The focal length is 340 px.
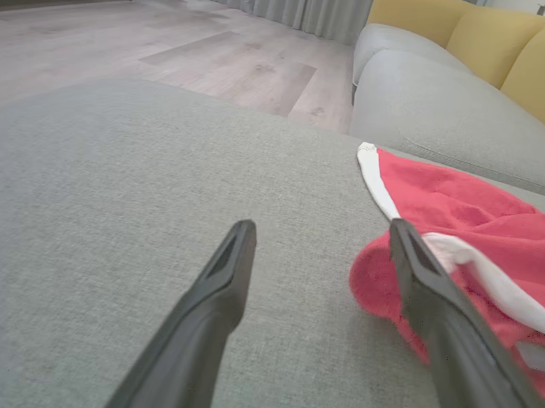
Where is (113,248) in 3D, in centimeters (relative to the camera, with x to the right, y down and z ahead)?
(-9.4, 2.7, 21.7)

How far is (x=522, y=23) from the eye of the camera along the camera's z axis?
1.390m

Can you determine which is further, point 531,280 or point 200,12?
point 200,12

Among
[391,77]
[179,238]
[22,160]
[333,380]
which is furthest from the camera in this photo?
[391,77]

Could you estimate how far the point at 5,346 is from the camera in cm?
16.7

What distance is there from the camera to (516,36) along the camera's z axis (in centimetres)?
139.3

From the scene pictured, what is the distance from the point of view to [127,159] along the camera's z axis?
0.293 m

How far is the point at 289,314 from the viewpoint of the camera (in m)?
0.196

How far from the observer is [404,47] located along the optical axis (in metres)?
1.587

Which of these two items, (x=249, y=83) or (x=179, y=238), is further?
(x=249, y=83)

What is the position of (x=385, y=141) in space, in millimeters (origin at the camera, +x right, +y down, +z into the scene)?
(228, -126, 668)

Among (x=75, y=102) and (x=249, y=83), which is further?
(x=249, y=83)

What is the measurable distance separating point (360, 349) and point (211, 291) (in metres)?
0.136

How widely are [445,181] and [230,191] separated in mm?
212

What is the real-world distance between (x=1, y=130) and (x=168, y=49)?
5.826 ft

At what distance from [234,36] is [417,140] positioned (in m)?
2.224

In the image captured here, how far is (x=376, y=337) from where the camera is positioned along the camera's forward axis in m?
0.191

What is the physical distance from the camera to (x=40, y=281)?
19.4cm

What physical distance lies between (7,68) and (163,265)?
1471mm

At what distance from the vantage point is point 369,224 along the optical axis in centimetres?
27.1

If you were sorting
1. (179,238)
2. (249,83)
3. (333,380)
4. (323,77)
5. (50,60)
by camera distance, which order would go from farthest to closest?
(323,77)
(249,83)
(50,60)
(179,238)
(333,380)

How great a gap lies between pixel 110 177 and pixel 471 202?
0.309 metres

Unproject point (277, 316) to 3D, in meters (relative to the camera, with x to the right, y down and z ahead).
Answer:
(0.003, 0.064, 0.194)
